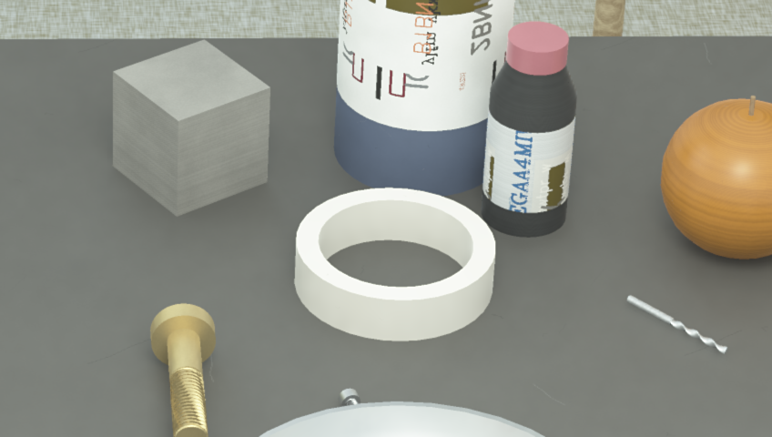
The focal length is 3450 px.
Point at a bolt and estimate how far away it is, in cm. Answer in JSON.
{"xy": [185, 357], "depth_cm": 159.6}
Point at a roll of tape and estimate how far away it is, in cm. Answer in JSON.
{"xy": [394, 303], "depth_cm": 164.2}
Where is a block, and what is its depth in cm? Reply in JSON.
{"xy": [190, 127], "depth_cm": 171.1}
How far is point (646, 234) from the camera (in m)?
1.741
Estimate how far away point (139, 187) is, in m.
1.755
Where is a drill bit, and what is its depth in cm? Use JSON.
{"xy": [674, 322], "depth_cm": 167.3}
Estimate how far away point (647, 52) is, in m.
1.892
